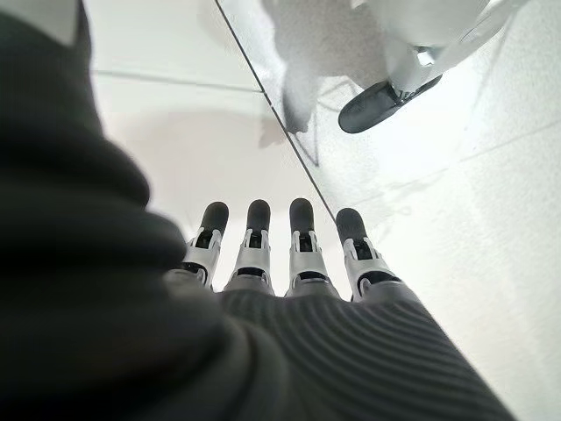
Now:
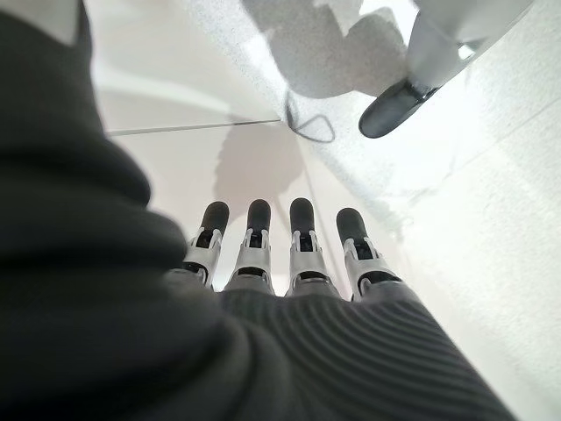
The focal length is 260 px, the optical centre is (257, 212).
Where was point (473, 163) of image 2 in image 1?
[432, 178]
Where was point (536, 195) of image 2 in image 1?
[481, 220]
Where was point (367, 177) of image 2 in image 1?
[335, 168]
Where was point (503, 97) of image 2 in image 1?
[476, 121]
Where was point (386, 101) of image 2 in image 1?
[364, 100]
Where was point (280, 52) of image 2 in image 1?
[280, 20]
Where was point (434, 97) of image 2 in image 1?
[414, 102]
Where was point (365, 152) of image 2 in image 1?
[338, 143]
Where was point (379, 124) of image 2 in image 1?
[357, 121]
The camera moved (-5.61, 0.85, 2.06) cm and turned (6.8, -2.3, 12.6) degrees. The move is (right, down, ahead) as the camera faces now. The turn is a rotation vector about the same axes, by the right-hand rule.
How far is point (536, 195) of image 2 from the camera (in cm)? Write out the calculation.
In image 1: (481, 220)
Lens distortion: too large to triangulate
Depth ~ 46.2 cm
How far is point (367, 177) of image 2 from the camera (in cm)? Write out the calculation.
In image 1: (335, 168)
Lens distortion: small
Without the rotation = (335, 168) rotated by (-6.8, 2.3, -12.6) degrees = (337, 182)
Shift in x = 337 - 367 = -30 px
Pixels from centre = 337 - 257 = 80 px
Depth = (focal length * move right - pixels from centre * move ahead) / shift = (260 * (-5.61) - 80 * 2.06) / (-30) = (-1458.6 - 164.8) / (-30) = -1623.4 / (-30) = 54.1 cm
